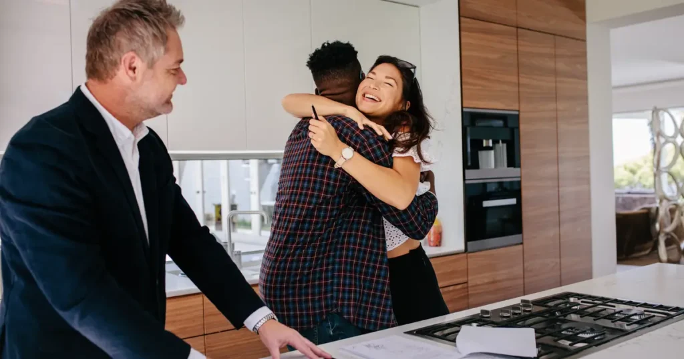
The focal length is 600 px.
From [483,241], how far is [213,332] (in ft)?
6.33

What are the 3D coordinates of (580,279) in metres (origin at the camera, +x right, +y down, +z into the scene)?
(1.83, 0.77, 4.58)

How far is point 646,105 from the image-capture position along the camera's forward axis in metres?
10.3

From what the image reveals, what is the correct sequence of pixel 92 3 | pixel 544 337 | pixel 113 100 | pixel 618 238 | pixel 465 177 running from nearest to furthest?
pixel 113 100 < pixel 544 337 < pixel 92 3 < pixel 465 177 < pixel 618 238

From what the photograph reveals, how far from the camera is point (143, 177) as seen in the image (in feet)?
3.93

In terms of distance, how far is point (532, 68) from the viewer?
4.20 metres

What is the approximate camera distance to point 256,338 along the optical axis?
2863mm

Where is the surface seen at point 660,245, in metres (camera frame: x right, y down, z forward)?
(3.82, 0.79, 7.13)

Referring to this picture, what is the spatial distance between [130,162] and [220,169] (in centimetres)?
262

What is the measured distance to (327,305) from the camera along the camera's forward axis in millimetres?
1630

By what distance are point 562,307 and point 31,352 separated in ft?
4.64

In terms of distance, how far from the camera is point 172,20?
114 centimetres

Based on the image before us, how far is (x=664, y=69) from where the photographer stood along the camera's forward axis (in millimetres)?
8633

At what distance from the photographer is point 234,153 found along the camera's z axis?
319 centimetres

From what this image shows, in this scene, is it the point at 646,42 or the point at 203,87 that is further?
the point at 646,42

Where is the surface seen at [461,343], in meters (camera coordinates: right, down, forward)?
(0.28, 0.38, 1.38)

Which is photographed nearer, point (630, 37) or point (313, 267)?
point (313, 267)

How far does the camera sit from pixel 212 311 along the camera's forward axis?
2.72m

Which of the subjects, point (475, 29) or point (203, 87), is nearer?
point (203, 87)

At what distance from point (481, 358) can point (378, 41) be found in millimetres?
2629

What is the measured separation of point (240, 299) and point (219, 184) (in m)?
2.54

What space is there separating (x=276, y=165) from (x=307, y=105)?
2.15 metres

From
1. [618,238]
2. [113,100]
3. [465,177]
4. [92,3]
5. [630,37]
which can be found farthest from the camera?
[618,238]
